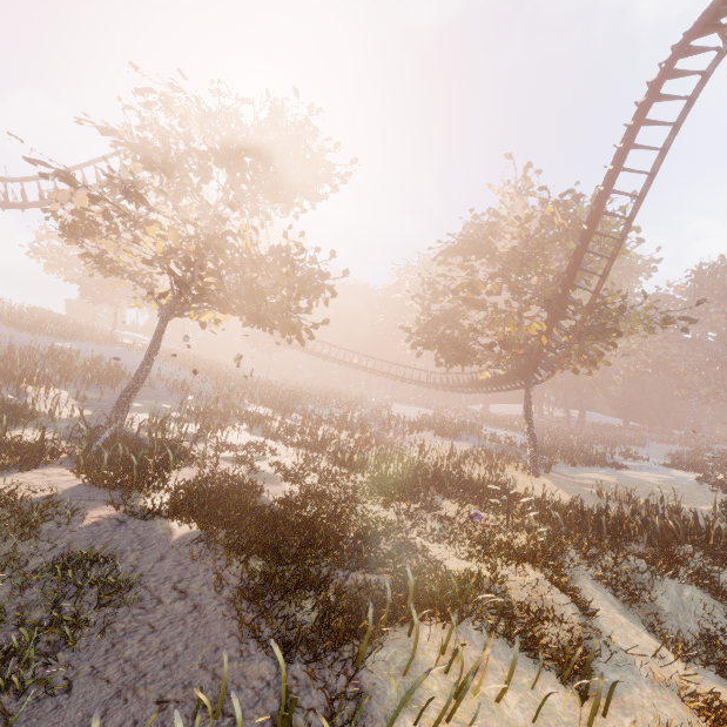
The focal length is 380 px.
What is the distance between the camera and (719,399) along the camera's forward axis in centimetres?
7320

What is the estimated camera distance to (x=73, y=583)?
6.97 meters

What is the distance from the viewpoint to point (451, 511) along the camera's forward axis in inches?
644

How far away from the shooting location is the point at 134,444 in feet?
50.7

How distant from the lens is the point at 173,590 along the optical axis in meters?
7.40

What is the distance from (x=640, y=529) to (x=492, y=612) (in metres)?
11.0

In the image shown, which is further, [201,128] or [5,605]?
[201,128]

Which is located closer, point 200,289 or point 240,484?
point 240,484

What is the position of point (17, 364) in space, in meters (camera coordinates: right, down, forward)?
(-18.69, 0.05, 20.50)

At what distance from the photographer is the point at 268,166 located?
1557 cm

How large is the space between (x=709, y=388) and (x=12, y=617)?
3917 inches

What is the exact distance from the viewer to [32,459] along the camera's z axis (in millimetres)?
11301

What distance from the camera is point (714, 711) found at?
7.79 meters

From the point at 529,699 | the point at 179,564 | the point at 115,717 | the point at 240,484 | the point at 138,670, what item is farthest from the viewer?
the point at 240,484

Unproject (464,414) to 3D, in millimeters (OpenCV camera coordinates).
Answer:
(14057, 6997, 52121)

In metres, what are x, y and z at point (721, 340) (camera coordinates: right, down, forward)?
(62.93, -4.15, 65.26)

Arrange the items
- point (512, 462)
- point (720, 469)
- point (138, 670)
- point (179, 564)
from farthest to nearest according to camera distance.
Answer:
point (720, 469) > point (512, 462) > point (179, 564) > point (138, 670)

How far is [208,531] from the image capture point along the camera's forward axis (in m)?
9.98

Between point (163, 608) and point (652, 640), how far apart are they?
11708 millimetres

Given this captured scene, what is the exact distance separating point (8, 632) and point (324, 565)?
18.3 ft

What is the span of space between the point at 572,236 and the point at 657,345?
187ft

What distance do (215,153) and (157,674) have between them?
622 inches
